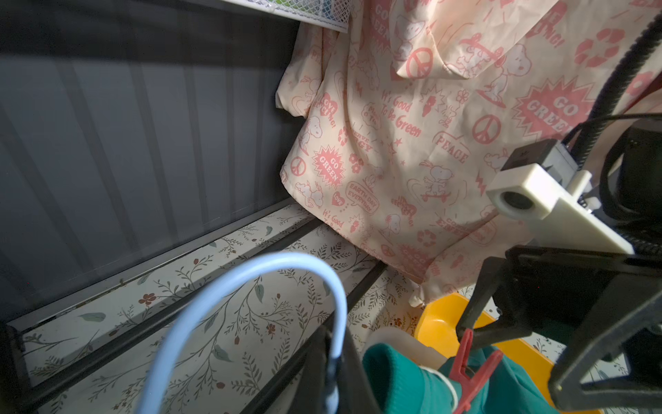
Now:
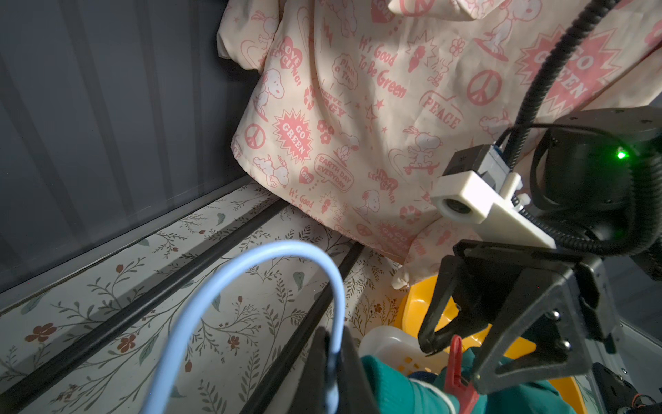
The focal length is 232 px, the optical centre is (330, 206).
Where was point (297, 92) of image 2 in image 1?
[332, 133]
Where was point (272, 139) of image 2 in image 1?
[311, 169]
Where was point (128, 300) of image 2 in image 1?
[200, 285]
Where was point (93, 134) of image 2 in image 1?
[191, 165]
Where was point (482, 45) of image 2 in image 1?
[483, 95]
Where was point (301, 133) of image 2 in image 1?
[334, 164]
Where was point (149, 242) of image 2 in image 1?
[216, 244]
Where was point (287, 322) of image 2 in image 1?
[314, 320]
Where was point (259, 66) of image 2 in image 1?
[304, 114]
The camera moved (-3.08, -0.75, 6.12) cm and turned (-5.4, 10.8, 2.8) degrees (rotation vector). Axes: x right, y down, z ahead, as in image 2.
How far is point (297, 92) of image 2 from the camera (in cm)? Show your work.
Match in image 1: (332, 133)
Lens distortion: small, but non-square pixels can throw off triangulation
Depth ~ 31.7 cm
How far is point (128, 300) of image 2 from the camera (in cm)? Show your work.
Match in image 1: (200, 285)
Lens distortion: small
With the camera's turn undone = (200, 285) rotated by (5.4, -10.8, -2.8) degrees = (145, 278)
Disparity in y = 278 - 300 = -22 px
Pixels from centre = 278 - 206 = 72 px
Depth = (focal length * move down - pixels from centre * move ahead) / disparity = (232 * (-0.75) - 72 * 6.12) / (-22) = (-174 - 440.64) / (-22) = -614.64 / (-22) = 27.9 cm
